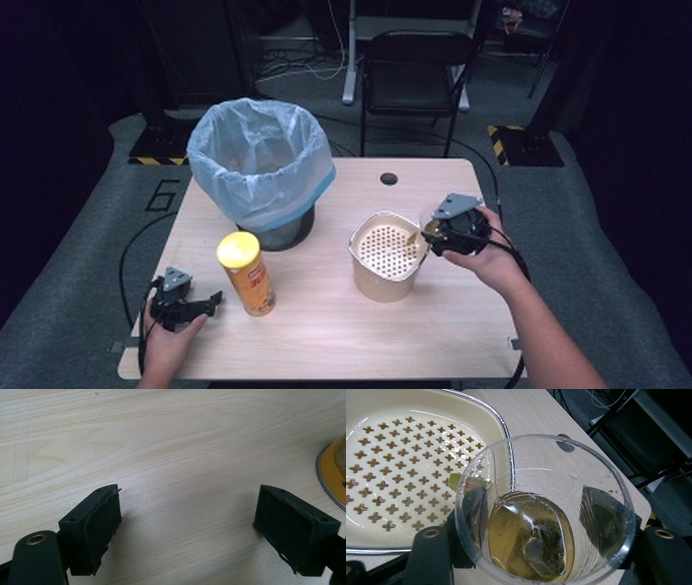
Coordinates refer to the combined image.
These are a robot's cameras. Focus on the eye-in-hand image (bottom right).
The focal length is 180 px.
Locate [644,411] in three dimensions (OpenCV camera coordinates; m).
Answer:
(0.820, -0.492, 1.148)

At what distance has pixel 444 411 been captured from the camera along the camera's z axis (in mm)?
175

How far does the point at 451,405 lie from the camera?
0.565ft

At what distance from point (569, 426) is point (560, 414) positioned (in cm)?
3.7

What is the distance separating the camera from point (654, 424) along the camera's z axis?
44.25 inches

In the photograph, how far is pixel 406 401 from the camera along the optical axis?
0.161 metres

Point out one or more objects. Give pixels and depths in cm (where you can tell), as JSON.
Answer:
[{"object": "strainer", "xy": [399, 453], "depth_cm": 14.8}, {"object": "glass", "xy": [546, 471]}, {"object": "tea bag", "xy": [529, 545]}]

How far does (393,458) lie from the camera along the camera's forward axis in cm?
14.5

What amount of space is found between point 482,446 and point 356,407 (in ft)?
0.340

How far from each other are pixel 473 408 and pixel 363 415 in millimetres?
91

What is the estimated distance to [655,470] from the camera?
92.5cm

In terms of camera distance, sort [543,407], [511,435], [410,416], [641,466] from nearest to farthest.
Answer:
1. [410,416]
2. [511,435]
3. [543,407]
4. [641,466]

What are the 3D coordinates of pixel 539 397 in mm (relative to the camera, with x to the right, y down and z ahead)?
(52, -218, 431)

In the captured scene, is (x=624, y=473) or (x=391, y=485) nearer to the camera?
(x=391, y=485)

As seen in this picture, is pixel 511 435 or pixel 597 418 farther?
pixel 597 418

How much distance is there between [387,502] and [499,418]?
0.120 metres

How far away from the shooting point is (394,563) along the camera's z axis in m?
0.062

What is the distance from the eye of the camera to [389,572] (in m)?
0.062
